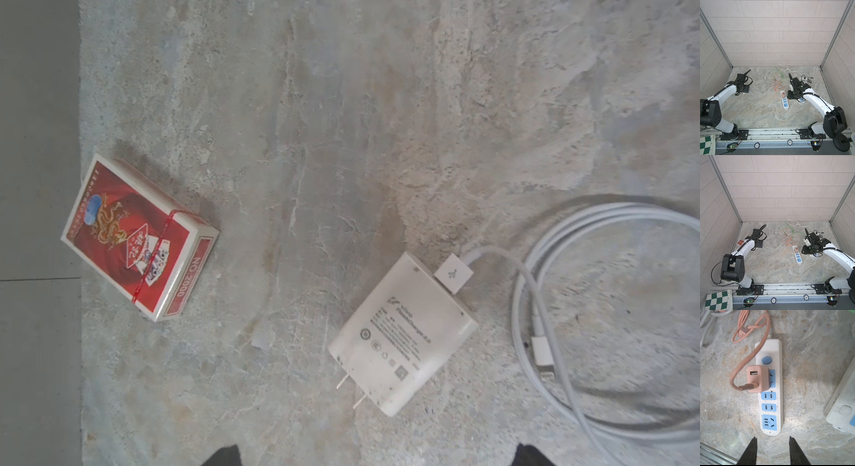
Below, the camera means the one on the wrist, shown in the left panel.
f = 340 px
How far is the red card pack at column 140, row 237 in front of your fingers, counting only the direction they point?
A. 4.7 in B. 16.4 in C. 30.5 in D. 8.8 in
A.

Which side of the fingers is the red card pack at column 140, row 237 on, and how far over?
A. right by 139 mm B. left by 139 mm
B.

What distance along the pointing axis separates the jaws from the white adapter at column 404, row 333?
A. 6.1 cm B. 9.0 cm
A.

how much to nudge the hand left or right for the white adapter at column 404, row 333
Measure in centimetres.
Right by 1.1 cm

